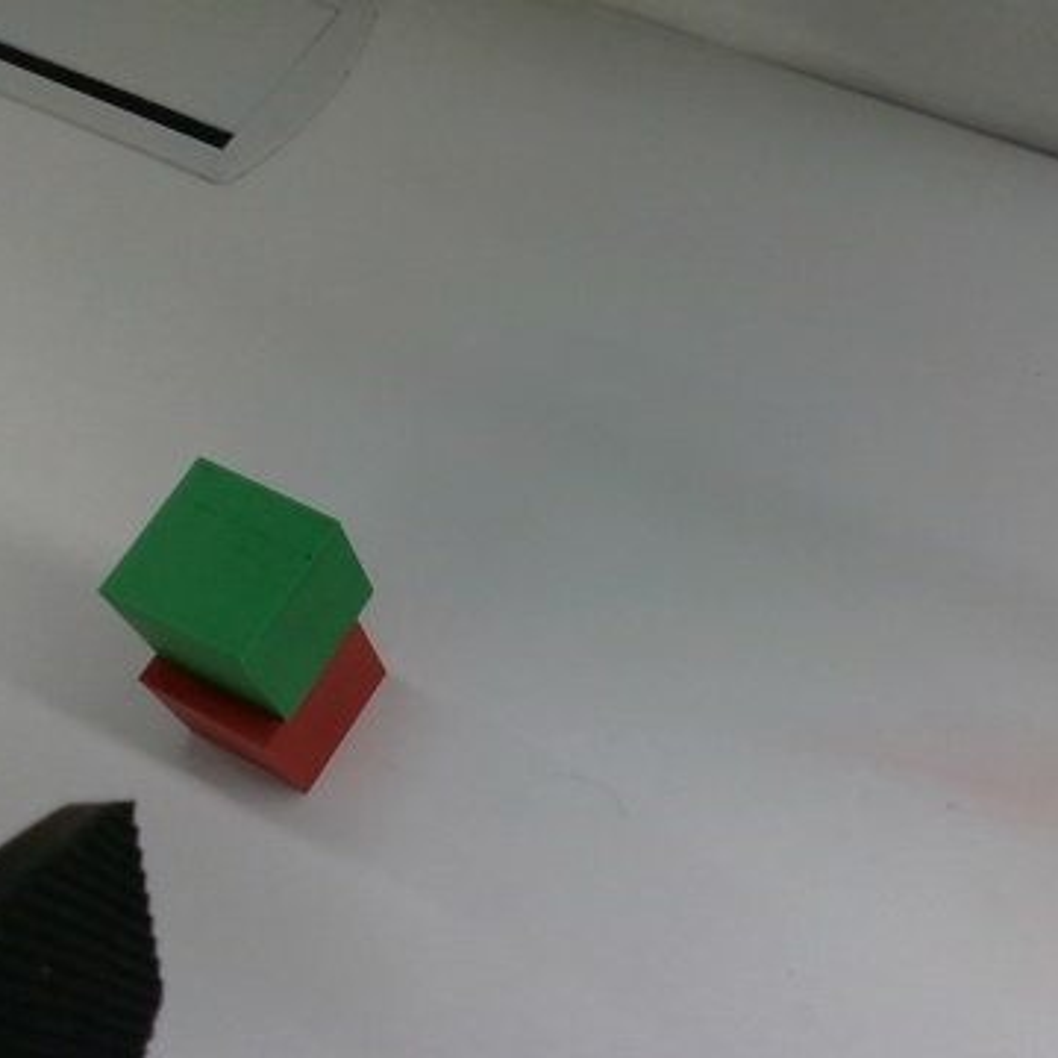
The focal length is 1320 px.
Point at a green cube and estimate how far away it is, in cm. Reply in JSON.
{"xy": [236, 586], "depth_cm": 38.2}
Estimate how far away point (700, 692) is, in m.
0.46
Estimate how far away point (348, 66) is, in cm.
61.2
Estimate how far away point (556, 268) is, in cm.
55.6
